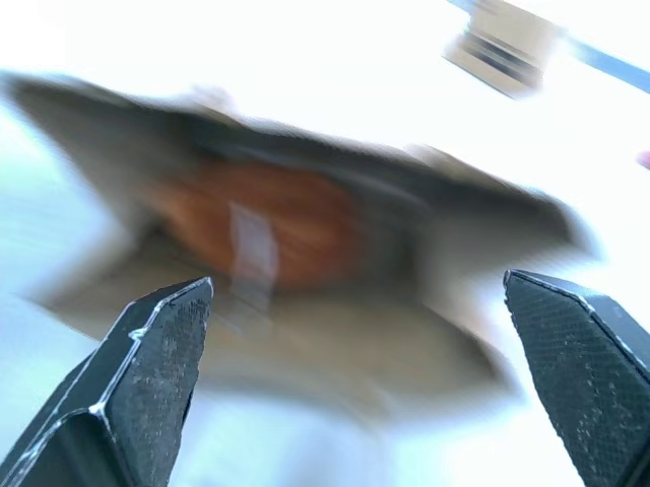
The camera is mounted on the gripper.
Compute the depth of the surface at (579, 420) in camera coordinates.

Looks like 7.2 centimetres.

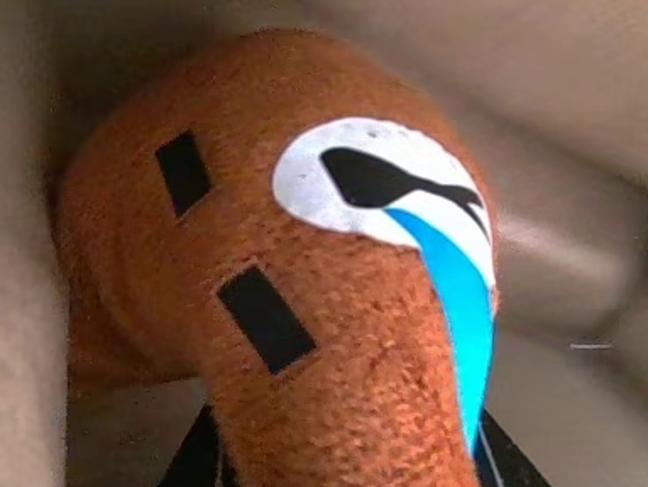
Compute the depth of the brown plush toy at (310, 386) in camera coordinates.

Looks like 6.0 centimetres.

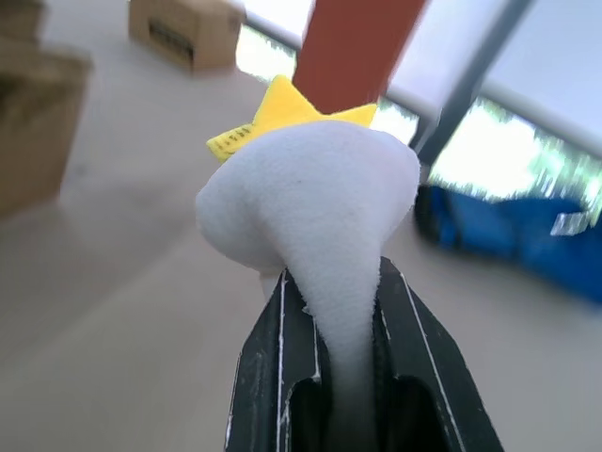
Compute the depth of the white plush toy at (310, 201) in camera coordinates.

Looks like 7.1 centimetres.

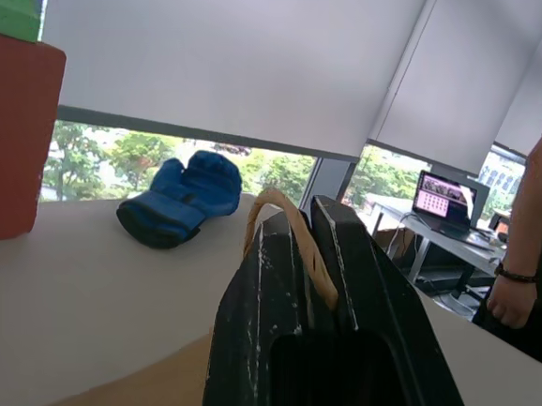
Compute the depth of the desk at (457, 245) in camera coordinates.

Looks like 126.7 centimetres.

